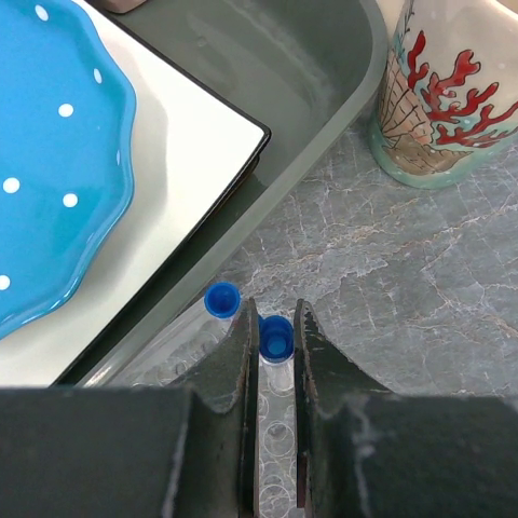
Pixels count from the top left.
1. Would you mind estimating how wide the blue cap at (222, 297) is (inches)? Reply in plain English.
The blue cap at (222, 297) measures 0.5 inches across.
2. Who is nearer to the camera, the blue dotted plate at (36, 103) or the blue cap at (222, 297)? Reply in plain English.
Measured from the camera, the closer of the blue dotted plate at (36, 103) and the blue cap at (222, 297) is the blue cap.
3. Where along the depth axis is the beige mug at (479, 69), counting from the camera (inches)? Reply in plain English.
The depth of the beige mug at (479, 69) is 6.2 inches.
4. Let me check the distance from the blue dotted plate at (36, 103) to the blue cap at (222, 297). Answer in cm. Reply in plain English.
Between the blue dotted plate at (36, 103) and the blue cap at (222, 297), the distance is 14.6 centimetres.
